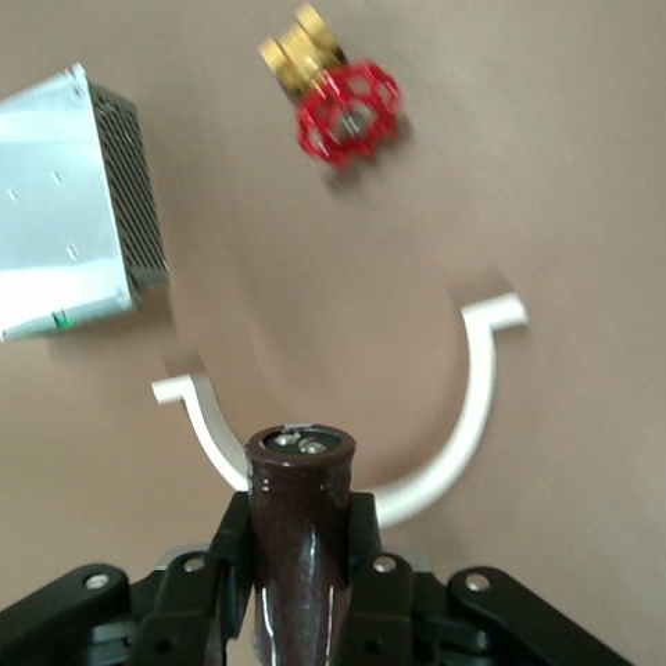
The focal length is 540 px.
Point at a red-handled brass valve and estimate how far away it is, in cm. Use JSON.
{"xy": [348, 100], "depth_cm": 23.3}
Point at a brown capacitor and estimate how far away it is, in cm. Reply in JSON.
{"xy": [299, 472], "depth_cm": 13.4}
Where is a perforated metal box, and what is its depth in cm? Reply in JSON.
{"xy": [52, 156], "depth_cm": 29.0}
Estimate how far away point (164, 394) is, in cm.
29.2
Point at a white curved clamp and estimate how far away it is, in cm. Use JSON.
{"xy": [404, 498], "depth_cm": 25.9}
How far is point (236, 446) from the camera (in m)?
0.305
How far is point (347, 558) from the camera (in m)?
0.141
